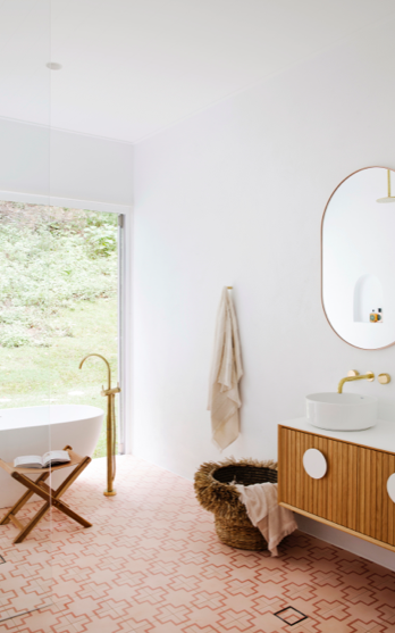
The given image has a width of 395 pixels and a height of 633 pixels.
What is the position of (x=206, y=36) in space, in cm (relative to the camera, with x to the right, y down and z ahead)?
(4, -146, 291)

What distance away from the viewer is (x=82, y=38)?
9.58ft

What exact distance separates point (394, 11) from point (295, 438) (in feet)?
6.85

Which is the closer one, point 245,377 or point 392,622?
point 392,622

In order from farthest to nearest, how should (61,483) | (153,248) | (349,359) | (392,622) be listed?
(153,248)
(61,483)
(349,359)
(392,622)

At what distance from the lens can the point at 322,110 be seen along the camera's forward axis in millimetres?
3073

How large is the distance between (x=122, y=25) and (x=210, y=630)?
9.42 ft

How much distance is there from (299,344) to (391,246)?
818 millimetres

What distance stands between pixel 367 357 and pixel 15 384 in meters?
1.75

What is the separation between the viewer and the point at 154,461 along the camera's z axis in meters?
4.65

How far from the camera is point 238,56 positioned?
3.13 metres

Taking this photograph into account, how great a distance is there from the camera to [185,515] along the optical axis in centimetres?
353

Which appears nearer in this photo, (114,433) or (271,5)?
(271,5)

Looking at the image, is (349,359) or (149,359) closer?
(349,359)

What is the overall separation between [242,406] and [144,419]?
4.55ft

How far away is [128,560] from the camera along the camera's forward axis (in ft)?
9.51

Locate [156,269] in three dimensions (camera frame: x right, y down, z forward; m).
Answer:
(-0.35, -0.39, 4.61)

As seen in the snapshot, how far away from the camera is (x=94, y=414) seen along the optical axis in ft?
13.5

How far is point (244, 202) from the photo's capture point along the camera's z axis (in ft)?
11.9

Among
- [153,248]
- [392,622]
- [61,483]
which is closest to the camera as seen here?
[392,622]

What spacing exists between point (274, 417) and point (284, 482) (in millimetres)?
753

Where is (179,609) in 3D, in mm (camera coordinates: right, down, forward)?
(-80, 1330, 2433)

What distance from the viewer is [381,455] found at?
2.22 meters
